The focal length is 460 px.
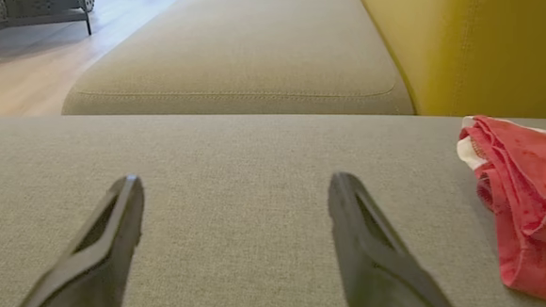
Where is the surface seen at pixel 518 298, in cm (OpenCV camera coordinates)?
(13.7, 8.1, 27.4)

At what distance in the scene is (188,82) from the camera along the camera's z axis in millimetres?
724

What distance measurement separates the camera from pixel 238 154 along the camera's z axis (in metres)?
0.42

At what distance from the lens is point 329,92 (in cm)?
71.2

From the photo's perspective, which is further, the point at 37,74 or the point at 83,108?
the point at 37,74

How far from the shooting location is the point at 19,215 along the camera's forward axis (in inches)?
13.28

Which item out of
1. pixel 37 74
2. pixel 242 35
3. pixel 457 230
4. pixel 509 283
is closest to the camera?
pixel 509 283

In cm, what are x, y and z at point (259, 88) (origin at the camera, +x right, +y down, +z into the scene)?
(-2.2, -9.8, 71.1)

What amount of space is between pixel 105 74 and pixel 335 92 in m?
0.38

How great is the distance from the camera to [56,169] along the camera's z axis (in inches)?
15.69

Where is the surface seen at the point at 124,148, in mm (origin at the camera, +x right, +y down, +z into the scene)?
(-143, -5, 437)

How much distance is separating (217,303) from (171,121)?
0.28 meters

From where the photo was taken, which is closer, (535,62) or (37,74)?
(535,62)

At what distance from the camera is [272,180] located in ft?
1.23

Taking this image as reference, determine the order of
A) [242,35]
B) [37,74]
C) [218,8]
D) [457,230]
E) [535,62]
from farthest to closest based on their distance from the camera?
[37,74] > [218,8] > [242,35] > [535,62] > [457,230]

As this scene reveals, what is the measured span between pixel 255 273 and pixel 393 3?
0.84 m

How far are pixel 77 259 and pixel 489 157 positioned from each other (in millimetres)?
303

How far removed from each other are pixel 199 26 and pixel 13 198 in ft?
2.19

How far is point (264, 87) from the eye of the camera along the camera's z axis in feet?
2.34

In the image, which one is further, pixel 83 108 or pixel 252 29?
pixel 252 29

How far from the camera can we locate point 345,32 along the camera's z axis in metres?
0.93

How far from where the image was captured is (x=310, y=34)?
89.9 centimetres

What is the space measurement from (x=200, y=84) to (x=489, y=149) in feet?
1.57
